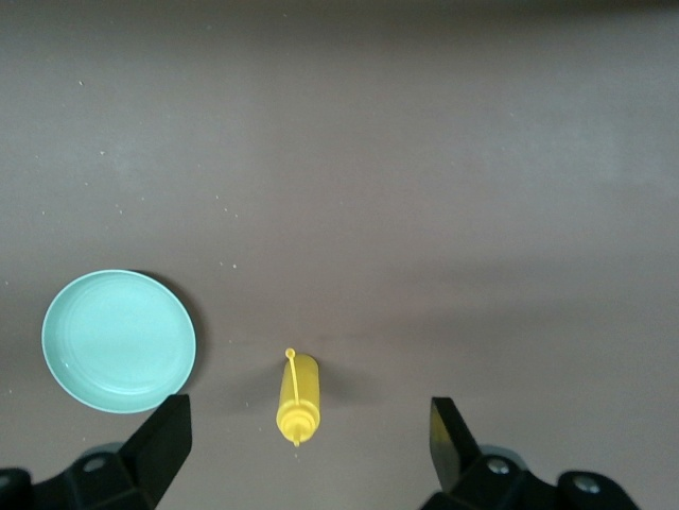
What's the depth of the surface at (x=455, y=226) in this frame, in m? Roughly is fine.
0.57 m
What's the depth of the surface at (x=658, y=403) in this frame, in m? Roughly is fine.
0.63 m
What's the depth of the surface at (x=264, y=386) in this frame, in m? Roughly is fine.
0.59 m
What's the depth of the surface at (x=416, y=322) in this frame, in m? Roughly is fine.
0.58 m
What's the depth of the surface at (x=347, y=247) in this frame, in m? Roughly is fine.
0.56 m
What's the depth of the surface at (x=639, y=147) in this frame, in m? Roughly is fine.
0.57 m
